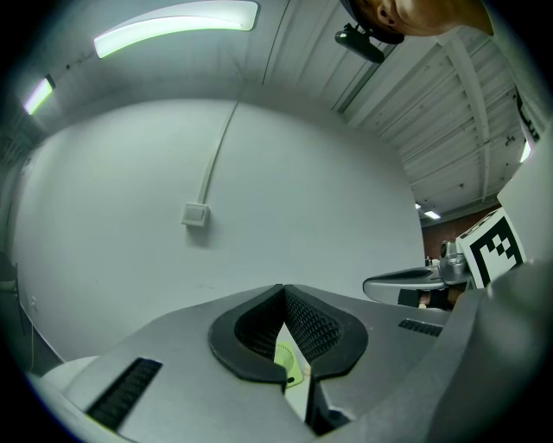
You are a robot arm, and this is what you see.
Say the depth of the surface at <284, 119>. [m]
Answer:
Looks like 0.749m.
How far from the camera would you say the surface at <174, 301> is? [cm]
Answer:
36.5cm from the camera.
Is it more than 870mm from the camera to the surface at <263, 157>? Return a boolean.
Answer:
false
